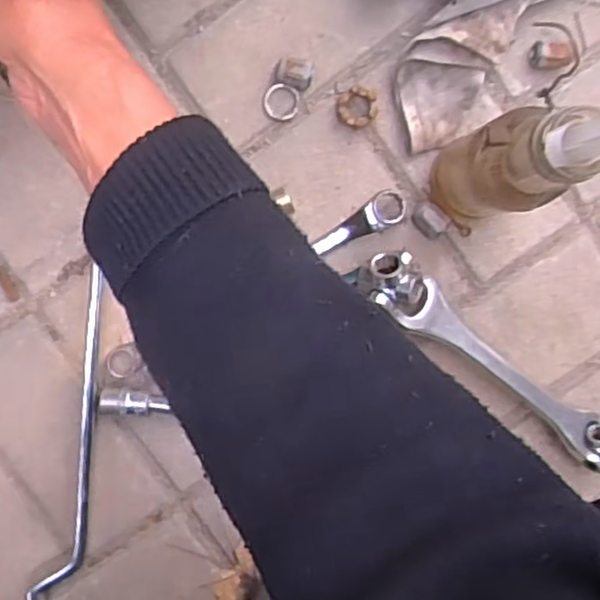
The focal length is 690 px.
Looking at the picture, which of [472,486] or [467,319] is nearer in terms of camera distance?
[472,486]

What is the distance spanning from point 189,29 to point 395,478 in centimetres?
42.1

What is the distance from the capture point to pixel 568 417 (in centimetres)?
56.0

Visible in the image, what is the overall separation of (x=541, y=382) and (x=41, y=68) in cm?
44.2

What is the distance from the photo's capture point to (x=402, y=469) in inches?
8.75

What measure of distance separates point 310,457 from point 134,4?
428 millimetres

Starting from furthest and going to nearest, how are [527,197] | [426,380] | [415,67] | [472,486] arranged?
1. [415,67]
2. [527,197]
3. [426,380]
4. [472,486]

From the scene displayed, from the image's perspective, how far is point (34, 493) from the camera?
0.559 m

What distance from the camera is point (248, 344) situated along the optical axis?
0.241 meters

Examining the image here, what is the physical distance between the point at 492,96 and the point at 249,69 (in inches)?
7.47

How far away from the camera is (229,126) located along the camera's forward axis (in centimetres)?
53.9

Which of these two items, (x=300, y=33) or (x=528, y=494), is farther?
(x=300, y=33)

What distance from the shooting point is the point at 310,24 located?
1.757 ft

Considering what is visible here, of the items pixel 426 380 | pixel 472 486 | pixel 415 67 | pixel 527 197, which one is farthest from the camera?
pixel 415 67

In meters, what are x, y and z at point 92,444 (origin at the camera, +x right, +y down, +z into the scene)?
(-0.171, 0.118, 0.559)

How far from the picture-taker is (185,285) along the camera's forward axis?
9.83 inches

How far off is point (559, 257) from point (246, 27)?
0.991 ft

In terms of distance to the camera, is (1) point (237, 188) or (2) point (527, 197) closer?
(1) point (237, 188)

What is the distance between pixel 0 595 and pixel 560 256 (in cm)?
53.6

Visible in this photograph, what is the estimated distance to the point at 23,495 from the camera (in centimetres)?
56.0

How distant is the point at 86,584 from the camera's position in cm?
57.6

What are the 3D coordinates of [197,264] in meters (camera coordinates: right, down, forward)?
(-0.037, -0.013, 0.247)

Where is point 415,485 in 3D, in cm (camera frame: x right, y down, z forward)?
(3.5, 5.8, 22.0)
